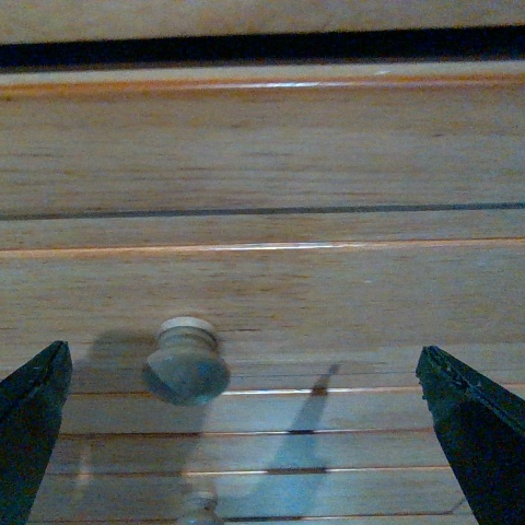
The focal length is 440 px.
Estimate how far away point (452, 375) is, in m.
0.090
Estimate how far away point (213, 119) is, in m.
0.083
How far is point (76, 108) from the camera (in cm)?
8.1
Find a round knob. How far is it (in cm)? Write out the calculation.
Pixel: (186, 363)
Opposite edges: (173, 404), (209, 323)
Apparent size = √((209 − 173)² + (404 − 323)²) = 89 px
Actual size ≈ 2.5 cm
Depth = focal length × actual size ÷ apparent size = 440 × 2.5 ÷ 89 = 12.4 cm
